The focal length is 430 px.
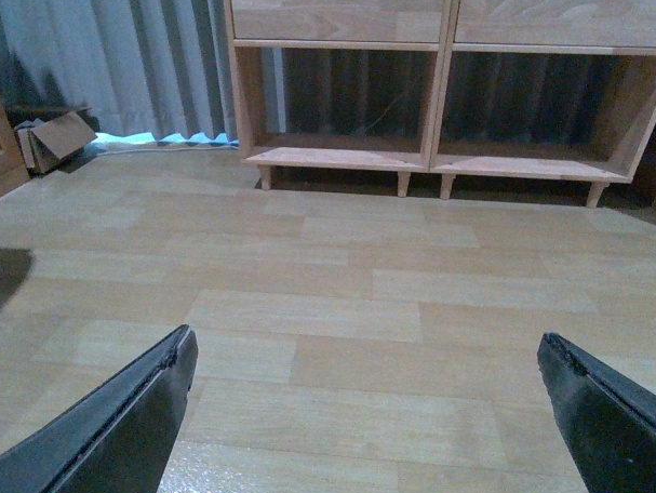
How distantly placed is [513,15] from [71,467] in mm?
1273

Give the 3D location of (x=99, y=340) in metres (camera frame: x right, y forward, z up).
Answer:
(-0.437, 0.818, -0.179)

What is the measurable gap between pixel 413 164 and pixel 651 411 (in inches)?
52.77

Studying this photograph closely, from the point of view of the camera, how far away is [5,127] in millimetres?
1416

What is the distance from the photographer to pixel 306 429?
66.6 cm

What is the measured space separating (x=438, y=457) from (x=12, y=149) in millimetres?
1597

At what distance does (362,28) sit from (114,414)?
120.4 centimetres

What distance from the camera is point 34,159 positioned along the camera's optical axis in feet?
4.865

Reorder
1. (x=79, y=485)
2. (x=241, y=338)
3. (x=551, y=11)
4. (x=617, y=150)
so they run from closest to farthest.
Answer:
(x=79, y=485)
(x=241, y=338)
(x=551, y=11)
(x=617, y=150)

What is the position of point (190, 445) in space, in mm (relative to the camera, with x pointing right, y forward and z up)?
(-206, 639, -300)

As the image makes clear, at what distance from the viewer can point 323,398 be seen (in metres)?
0.715

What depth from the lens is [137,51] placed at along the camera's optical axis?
1.613 metres

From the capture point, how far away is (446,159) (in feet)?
4.659

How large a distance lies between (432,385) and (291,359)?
10.00 inches

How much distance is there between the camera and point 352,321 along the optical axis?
2.879 feet

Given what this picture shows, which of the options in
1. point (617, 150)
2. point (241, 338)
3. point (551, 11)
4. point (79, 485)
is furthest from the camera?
point (617, 150)

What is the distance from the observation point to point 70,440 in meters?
0.065

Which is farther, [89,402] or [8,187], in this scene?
[8,187]

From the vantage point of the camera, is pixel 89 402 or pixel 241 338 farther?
pixel 241 338

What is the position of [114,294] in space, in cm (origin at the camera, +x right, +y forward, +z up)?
(-46.9, 93.8, -10.6)

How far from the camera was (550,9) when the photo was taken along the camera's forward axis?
104.9cm

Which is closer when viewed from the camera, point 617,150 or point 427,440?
point 427,440

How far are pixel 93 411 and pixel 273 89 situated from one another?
161.3 cm
